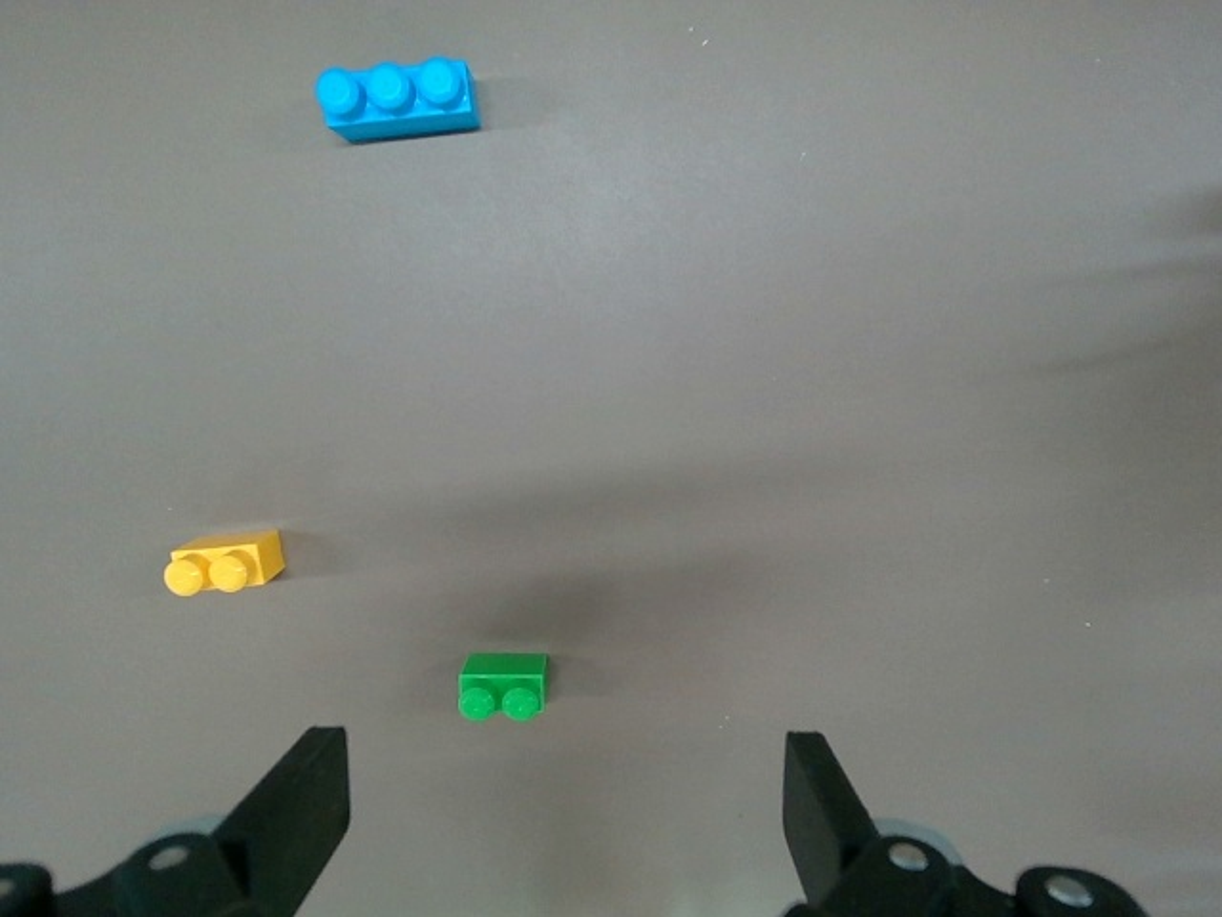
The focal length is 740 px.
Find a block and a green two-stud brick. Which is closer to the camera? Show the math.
Block: at (392, 100), depth ≈ 45.8 cm
Green two-stud brick: at (506, 682), depth ≈ 54.6 cm
Compare the depths: 45.8 < 54.6
Closer to the camera: block
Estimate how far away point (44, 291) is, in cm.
52.0
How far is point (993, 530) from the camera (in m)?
0.576
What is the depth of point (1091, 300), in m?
0.544
